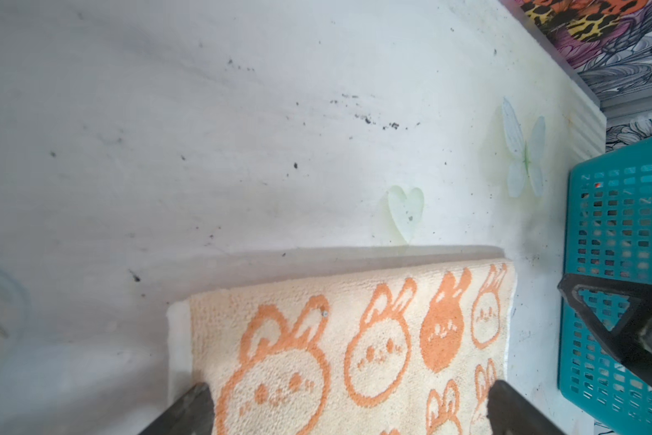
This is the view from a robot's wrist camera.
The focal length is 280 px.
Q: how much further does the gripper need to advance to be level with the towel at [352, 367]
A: Roughly 0.039 metres.
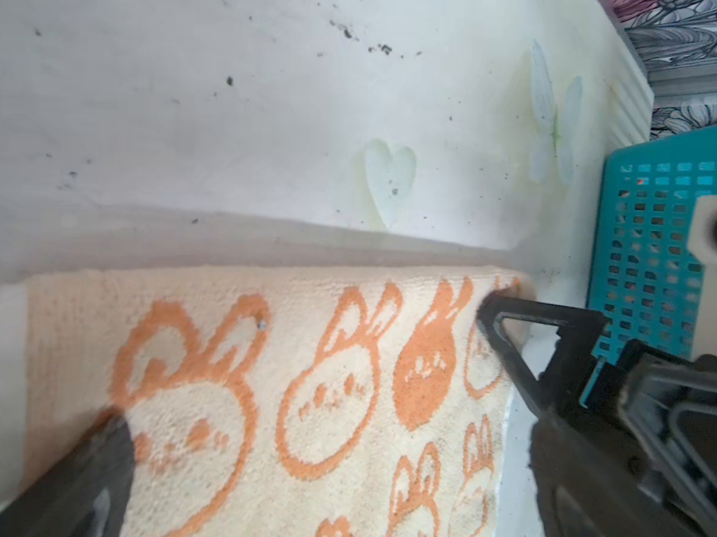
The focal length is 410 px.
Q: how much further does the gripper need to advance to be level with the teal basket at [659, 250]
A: Roughly 0.217 metres.
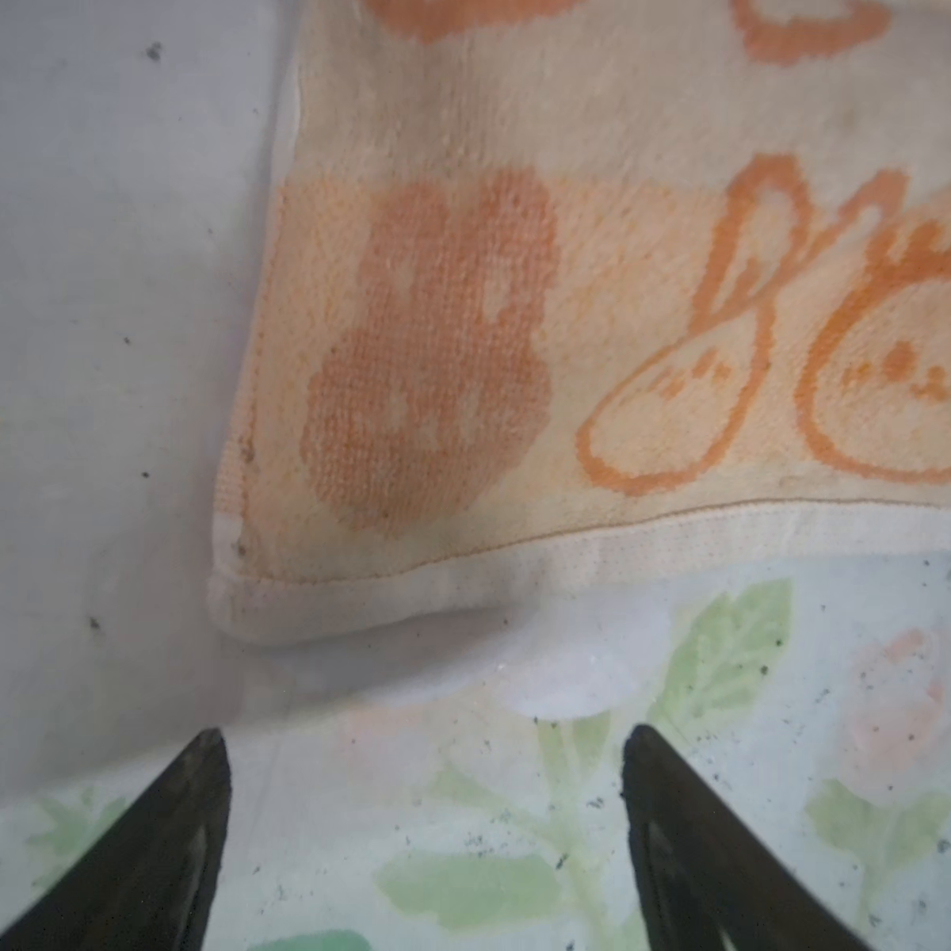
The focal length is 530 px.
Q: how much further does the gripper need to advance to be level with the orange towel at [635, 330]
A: Roughly 0.039 metres.
